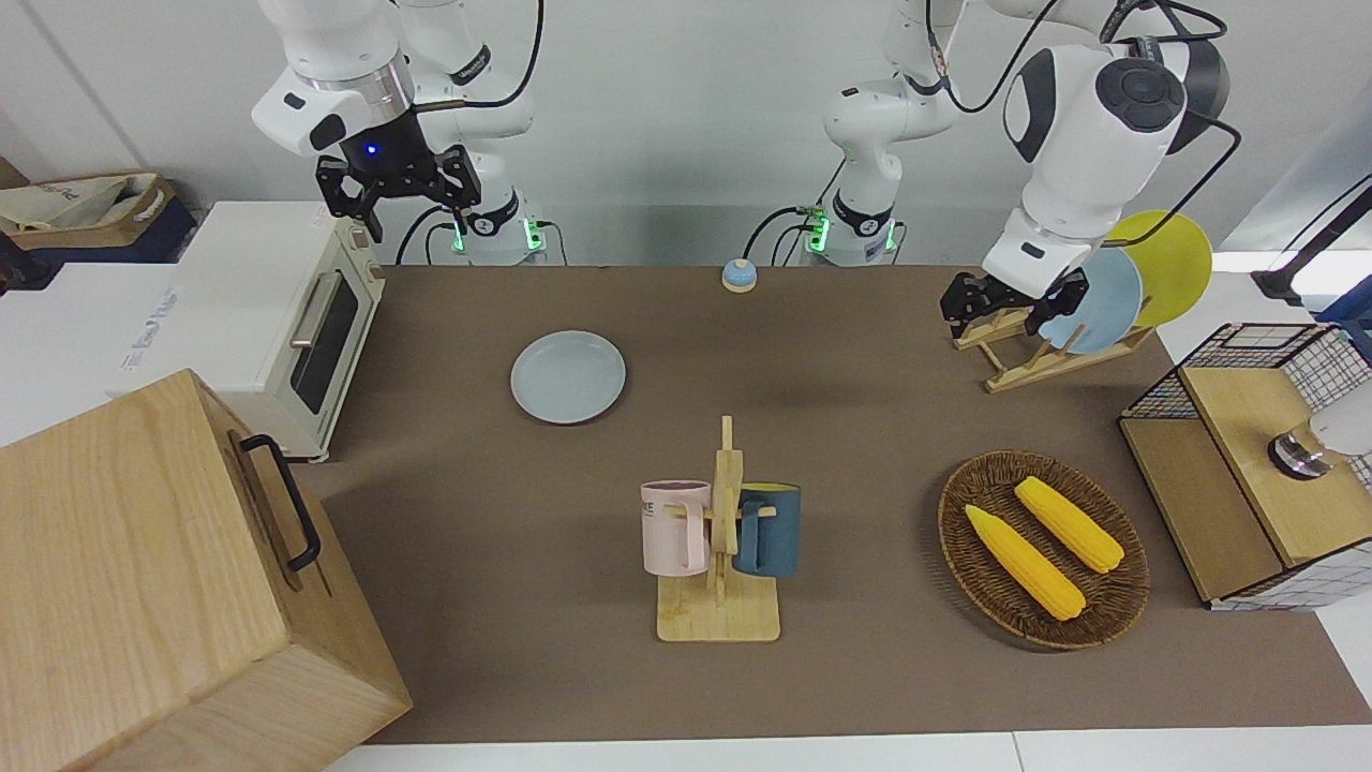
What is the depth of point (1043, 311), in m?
0.768
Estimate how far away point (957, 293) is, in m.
0.767
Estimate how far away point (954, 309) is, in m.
0.777
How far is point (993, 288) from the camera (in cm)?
74.4
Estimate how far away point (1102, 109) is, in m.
0.539
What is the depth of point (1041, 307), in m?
0.763
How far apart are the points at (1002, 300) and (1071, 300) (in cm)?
8.3
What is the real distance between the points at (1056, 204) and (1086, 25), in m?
0.267
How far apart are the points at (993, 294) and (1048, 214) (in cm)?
14.2
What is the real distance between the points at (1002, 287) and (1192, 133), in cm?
21.3
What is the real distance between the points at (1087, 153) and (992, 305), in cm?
22.8
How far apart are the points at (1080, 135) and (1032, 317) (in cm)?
30.2
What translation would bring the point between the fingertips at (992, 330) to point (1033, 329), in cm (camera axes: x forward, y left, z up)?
-2.1, -4.2, 0.0
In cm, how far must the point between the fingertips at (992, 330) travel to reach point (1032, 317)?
4.8
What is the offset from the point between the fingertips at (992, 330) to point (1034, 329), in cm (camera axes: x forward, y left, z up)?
-2.1, -4.4, 0.0
